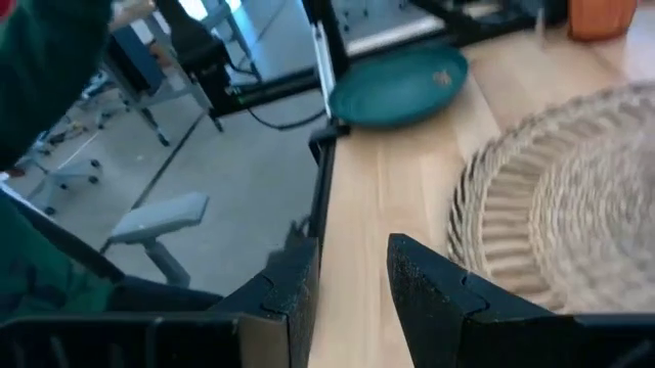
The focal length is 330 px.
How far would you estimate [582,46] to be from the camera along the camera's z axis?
1.386ft

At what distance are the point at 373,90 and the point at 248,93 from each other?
26.9 centimetres

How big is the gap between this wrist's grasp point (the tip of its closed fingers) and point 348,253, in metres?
0.210

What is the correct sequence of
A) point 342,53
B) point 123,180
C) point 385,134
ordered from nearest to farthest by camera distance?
point 385,134, point 342,53, point 123,180

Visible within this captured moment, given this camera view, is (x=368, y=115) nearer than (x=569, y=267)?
No

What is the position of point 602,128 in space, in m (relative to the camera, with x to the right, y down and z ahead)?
(0.262, -0.055, 0.310)

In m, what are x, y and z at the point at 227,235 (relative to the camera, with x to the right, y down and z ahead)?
(-0.522, 0.262, 1.768)

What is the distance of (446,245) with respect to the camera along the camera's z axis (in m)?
0.280

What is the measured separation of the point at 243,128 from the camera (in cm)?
267.6

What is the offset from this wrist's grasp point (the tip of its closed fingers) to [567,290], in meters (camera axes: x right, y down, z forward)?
(0.151, 0.051, 0.109)

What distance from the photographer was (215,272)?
1.599 m

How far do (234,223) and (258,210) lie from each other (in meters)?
0.146

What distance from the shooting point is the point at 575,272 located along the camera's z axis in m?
0.225

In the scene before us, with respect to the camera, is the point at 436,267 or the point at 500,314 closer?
the point at 500,314

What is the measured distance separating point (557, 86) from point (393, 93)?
0.201 meters

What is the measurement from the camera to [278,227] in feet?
5.511

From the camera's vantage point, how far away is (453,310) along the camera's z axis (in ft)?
0.217

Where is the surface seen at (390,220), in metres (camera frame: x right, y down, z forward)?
(0.064, 0.033, 0.326)

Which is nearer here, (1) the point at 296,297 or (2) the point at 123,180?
(1) the point at 296,297

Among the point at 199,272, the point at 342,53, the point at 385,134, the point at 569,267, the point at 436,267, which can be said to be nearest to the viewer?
the point at 436,267

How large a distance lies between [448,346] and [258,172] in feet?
6.915

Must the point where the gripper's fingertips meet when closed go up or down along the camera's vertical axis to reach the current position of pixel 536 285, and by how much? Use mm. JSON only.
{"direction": "down", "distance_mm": 50}

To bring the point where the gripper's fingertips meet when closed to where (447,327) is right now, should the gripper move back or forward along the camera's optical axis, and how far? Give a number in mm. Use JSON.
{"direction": "back", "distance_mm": 40}

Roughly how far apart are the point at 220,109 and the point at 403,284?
0.637m

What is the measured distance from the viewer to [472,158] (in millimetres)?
336

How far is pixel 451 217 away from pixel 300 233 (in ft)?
0.457

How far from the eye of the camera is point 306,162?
6.612ft
